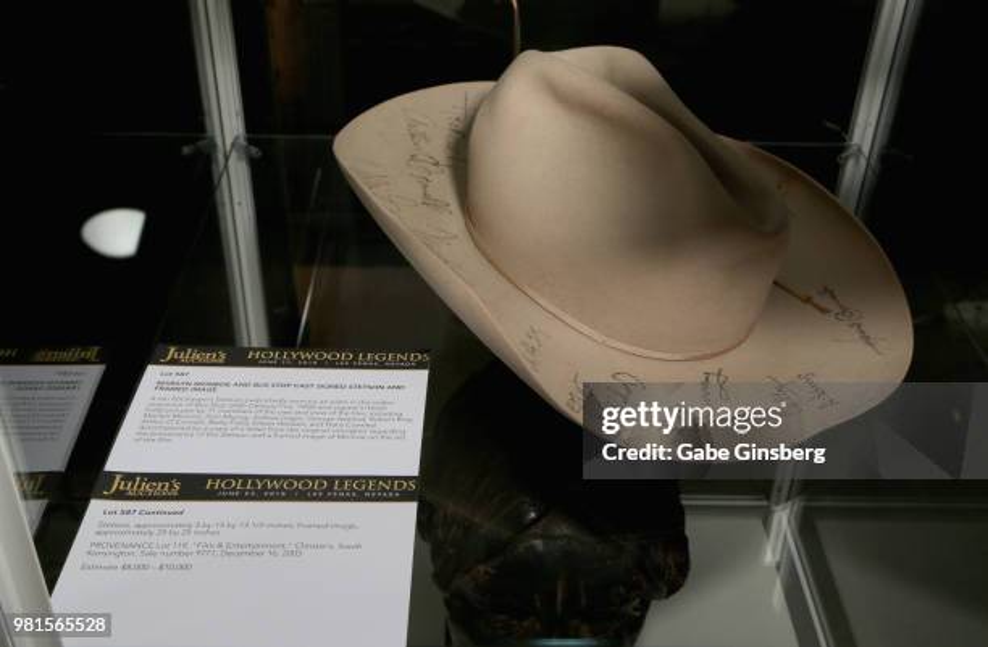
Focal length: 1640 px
Q1. What's the camera depth reading for the hat crown seen at (x=620, y=205)? Give it in centimetres. Just the number.
A1. 91.4

Q2. Do you think the hat brim or the hat crown seen at (x=620, y=205) is bigger in real life?
A2. hat brim

Q3. So how long's the beige stetson hat? Give it in centimetres. Just the number.
A3. 34.8

